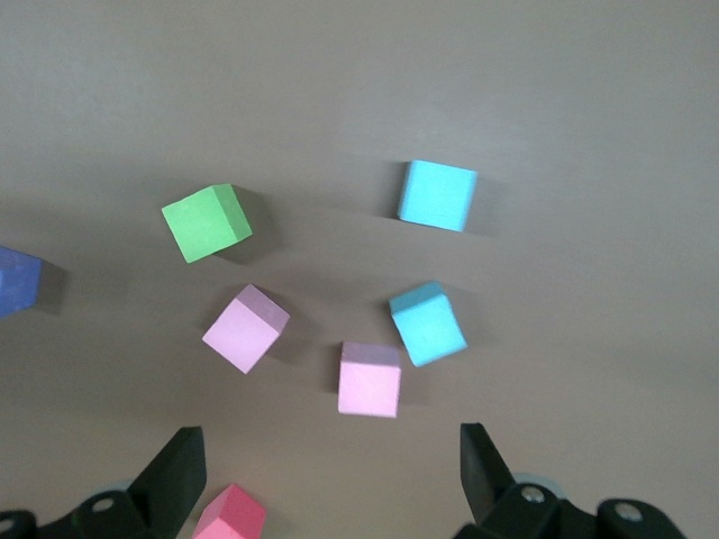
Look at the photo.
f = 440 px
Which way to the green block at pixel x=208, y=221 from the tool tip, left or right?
left
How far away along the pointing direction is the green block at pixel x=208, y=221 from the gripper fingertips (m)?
0.275 m
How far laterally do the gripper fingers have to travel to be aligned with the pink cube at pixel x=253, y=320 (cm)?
9.8 cm left
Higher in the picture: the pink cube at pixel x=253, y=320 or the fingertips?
the pink cube at pixel x=253, y=320
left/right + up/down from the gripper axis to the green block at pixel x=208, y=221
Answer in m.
0.138 m left; 0.077 m up
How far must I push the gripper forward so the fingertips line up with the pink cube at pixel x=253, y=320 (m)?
0.283 m
